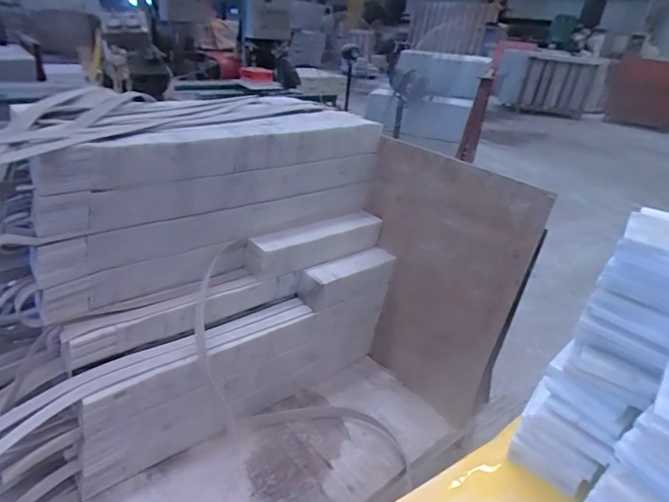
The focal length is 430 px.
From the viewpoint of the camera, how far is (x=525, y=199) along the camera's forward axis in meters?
1.18

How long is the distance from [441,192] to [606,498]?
1.02m

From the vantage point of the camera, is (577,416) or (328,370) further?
(328,370)

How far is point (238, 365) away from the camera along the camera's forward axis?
122.0 centimetres

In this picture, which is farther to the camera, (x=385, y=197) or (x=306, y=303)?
(x=385, y=197)

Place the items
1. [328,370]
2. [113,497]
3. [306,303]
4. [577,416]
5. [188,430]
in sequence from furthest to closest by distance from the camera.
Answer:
[328,370] > [306,303] > [188,430] > [113,497] > [577,416]

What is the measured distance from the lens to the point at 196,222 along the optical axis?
120.2 centimetres

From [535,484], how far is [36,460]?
1084 millimetres

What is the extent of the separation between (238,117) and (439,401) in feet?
3.74

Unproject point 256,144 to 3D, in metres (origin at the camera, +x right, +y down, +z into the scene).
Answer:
(-0.223, -0.305, 1.217)

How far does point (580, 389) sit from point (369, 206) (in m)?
1.10

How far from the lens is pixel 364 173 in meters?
1.55

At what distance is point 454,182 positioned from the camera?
4.404 ft

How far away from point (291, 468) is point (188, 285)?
0.60 m

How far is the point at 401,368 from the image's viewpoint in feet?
5.09

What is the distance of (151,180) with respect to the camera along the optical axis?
1.05 meters

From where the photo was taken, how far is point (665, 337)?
486mm

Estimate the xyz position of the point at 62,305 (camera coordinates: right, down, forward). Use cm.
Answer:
(-68.0, 13.7, 106.5)

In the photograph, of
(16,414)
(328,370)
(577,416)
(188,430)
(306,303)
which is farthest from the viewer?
(328,370)

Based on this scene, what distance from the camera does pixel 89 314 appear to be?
108.1cm

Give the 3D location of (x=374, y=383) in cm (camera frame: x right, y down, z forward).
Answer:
(14.3, 47.3, 152.2)

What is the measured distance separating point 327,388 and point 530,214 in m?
0.86

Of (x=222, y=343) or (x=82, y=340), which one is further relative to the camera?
(x=222, y=343)
